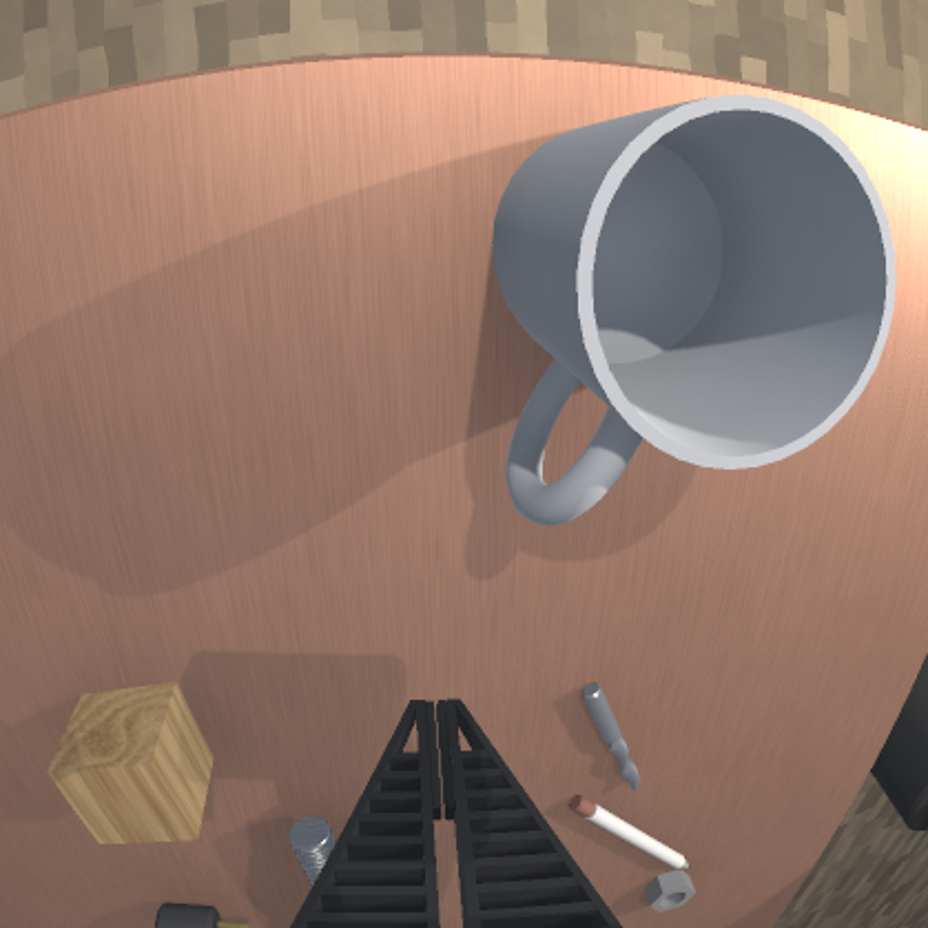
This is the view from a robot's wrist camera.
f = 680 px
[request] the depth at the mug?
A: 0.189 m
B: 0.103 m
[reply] A: 0.189 m
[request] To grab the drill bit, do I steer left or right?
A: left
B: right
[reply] B: right
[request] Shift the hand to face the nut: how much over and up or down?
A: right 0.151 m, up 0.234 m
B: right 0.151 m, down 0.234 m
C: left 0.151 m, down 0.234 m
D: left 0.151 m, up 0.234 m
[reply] B: right 0.151 m, down 0.234 m
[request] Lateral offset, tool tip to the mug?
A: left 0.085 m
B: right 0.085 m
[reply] B: right 0.085 m
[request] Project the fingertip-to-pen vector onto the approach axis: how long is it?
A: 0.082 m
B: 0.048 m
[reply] A: 0.082 m
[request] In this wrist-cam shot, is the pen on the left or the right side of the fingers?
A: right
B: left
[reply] A: right
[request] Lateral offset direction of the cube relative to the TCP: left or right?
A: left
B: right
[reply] A: left
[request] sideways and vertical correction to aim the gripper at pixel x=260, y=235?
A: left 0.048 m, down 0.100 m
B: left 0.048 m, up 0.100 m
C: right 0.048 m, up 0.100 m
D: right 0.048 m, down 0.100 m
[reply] B: left 0.048 m, up 0.100 m
